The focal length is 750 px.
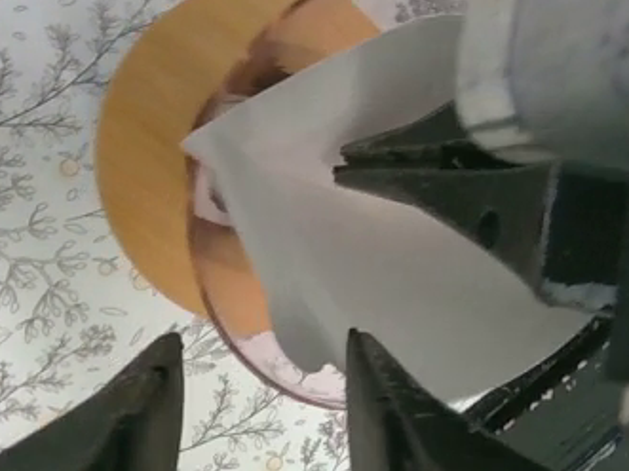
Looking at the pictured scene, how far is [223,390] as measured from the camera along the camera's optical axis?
1.346 ft

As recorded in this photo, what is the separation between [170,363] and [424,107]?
90 mm

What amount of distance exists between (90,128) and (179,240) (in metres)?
0.152

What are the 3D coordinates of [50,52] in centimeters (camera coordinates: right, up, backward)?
(-12.9, 9.0, -35.9)

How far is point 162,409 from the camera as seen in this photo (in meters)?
0.113

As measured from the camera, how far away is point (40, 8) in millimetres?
355

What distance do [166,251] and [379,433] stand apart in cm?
15.7

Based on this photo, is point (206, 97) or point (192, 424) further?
point (192, 424)

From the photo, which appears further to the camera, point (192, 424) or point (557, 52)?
point (192, 424)

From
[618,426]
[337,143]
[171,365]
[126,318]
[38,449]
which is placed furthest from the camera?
[618,426]

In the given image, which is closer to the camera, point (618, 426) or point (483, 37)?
point (483, 37)

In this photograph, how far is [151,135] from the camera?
0.786 ft

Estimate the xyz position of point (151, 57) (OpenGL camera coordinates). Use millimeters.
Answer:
(-52, 57, -236)

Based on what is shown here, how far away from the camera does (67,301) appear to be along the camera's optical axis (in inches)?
14.74

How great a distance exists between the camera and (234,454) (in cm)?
41.7

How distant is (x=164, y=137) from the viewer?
24.1 centimetres

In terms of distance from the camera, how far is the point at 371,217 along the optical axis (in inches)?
7.71

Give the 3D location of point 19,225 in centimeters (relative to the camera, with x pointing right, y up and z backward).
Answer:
(-14.7, 0.5, -36.2)

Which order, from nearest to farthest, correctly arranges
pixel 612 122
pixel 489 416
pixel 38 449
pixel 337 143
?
pixel 612 122 → pixel 38 449 → pixel 337 143 → pixel 489 416

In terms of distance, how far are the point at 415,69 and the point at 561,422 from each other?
0.385 metres

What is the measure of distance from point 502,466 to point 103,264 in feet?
1.061

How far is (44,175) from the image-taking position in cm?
36.4

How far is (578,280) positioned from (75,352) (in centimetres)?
32.5
